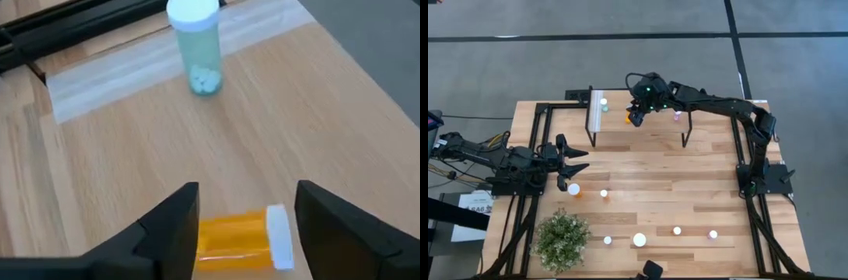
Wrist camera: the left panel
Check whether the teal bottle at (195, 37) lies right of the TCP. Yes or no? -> No
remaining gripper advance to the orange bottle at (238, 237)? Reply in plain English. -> Along where the gripper points, the separation between its tips and the orange bottle at (238, 237) is 25 mm.
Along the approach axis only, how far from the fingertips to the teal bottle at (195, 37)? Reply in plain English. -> Only counting the approach direction, the teal bottle at (195, 37) is forward of the fingertip plane by 77 mm.
